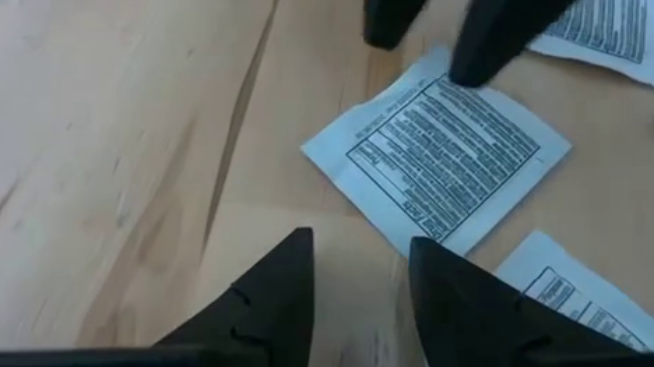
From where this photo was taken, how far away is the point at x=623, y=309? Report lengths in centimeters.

10.6 centimeters

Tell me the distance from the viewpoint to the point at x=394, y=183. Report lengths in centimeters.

12.1 centimeters

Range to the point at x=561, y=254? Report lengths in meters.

0.112 meters

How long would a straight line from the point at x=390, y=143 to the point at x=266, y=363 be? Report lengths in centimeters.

7.9 centimeters

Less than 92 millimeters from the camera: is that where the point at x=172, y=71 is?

Nope

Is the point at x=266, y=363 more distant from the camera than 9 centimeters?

Nope

